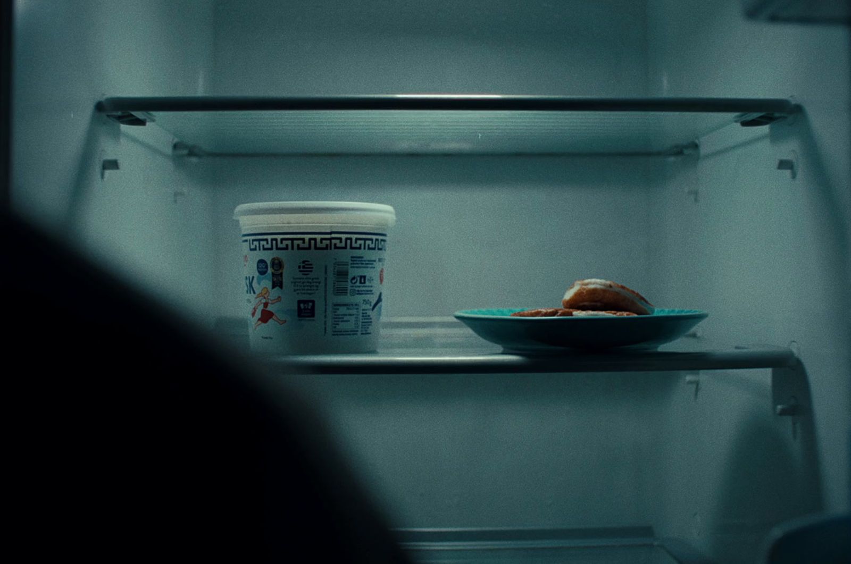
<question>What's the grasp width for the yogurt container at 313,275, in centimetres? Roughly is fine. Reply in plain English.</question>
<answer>Approximately 12 centimeters.</answer>
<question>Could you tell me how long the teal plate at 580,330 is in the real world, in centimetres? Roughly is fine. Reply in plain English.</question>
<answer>Around 19 centimeters, longest side.</answer>
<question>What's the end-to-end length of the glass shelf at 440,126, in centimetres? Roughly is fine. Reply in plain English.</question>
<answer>Approximately 59 centimeters.</answer>
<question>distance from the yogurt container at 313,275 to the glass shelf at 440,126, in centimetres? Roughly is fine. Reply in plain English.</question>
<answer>About 19 centimeters apart.</answer>
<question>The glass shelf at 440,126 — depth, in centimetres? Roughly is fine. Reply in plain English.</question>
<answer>99 centimeters.</answer>
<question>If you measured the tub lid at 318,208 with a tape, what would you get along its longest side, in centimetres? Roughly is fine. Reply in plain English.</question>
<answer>It's about 13 centimeters long.</answer>
